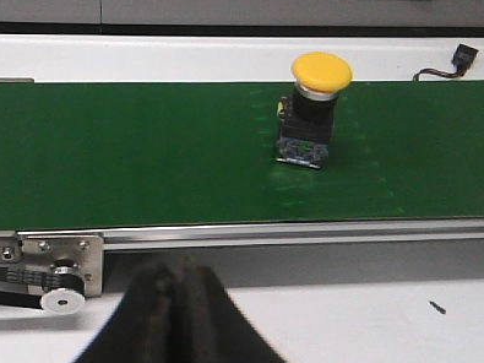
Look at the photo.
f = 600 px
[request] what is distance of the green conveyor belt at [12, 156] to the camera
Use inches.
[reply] 16.4 in.
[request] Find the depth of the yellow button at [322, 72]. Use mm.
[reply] 398 mm.
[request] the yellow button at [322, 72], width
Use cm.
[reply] 3.8 cm.
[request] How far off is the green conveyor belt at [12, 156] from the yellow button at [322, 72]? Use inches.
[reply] 8.5 in.
